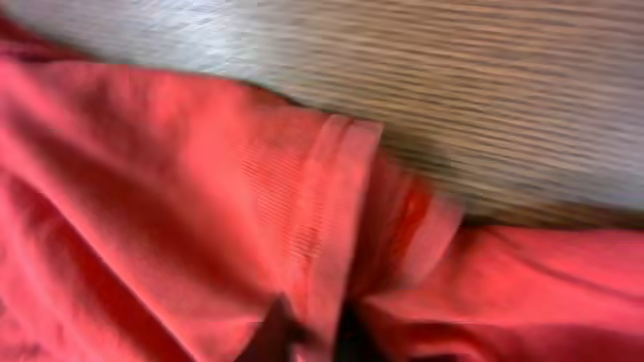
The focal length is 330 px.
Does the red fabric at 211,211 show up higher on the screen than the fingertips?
yes
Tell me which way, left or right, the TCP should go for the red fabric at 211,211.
left
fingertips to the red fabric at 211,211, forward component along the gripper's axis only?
0.029 m
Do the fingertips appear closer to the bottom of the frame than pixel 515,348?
no
